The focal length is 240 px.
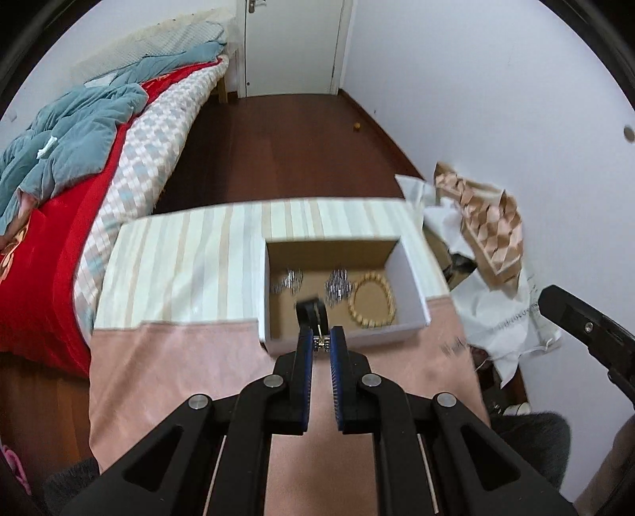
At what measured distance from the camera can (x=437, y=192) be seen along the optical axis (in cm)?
83.8

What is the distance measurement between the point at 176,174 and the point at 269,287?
3.848 feet

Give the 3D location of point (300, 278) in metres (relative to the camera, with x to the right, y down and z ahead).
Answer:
(-0.026, 0.012, 0.338)

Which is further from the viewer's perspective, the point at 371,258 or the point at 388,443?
the point at 371,258

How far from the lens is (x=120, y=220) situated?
0.35 meters

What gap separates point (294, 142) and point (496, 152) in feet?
3.65

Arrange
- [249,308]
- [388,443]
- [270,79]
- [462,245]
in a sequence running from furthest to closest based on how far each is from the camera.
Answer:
[270,79], [462,245], [249,308], [388,443]

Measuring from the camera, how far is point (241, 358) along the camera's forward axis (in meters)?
0.27

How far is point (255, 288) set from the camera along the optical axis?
0.33 metres

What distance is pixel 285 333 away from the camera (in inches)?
11.69

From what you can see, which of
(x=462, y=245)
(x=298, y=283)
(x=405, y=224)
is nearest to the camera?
(x=298, y=283)

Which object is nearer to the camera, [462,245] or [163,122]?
[163,122]

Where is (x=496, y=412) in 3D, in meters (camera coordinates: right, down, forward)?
(0.657, 0.528, 0.604)

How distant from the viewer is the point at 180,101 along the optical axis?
65.8 cm

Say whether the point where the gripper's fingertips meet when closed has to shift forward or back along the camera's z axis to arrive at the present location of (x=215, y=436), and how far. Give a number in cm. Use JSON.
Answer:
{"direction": "back", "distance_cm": 6.9}

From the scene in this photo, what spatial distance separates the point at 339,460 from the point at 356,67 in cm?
226.6

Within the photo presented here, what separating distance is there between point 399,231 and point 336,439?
34.2 centimetres

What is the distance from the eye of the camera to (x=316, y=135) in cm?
140.7

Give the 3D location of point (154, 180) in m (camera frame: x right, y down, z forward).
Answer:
(-0.383, -0.208, 0.447)

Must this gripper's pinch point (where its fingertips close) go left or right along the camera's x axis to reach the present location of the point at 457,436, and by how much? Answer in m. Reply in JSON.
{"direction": "right", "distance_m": 0.039}

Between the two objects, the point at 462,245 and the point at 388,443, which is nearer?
the point at 388,443

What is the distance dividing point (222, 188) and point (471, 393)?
1.19m

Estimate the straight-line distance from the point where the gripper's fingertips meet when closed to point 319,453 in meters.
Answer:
0.20

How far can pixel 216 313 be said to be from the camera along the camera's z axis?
0.981ft

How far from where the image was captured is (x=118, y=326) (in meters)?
0.26

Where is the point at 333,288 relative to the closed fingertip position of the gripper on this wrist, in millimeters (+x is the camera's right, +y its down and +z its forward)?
(21, -8, 205)

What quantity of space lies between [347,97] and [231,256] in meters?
2.15
